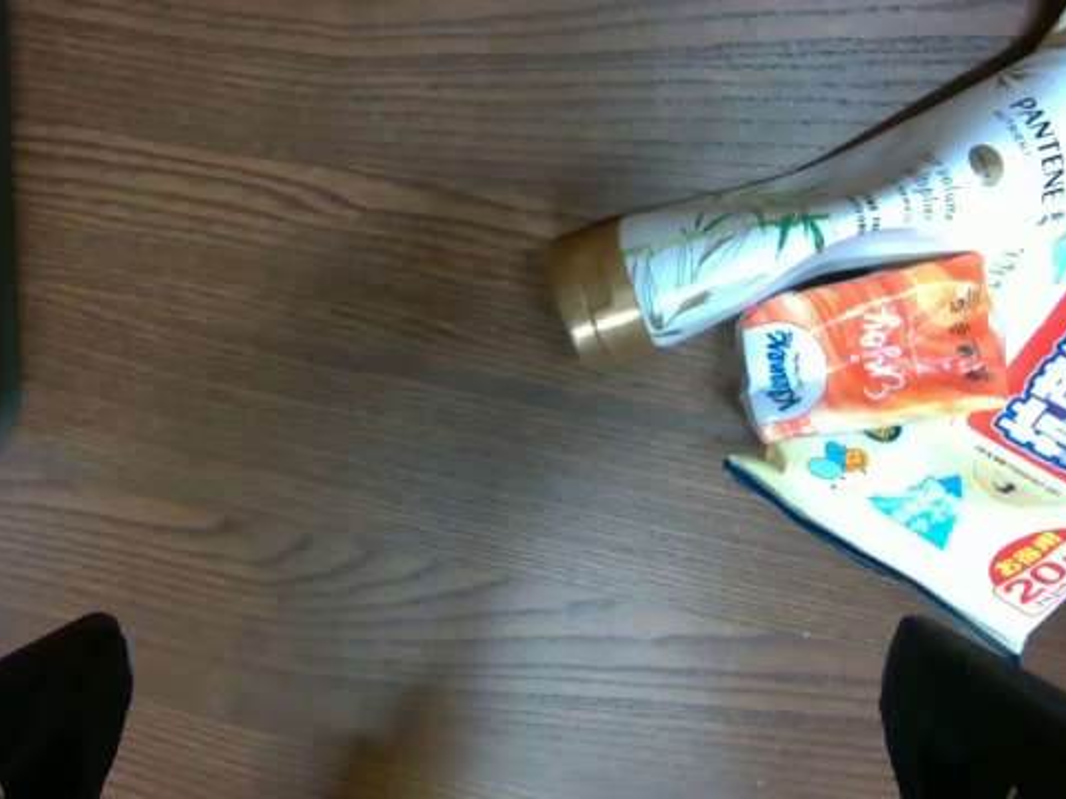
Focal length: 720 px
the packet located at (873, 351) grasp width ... 4.8 cm
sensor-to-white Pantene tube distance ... 19.9 cm
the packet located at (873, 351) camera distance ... 23.3 cm
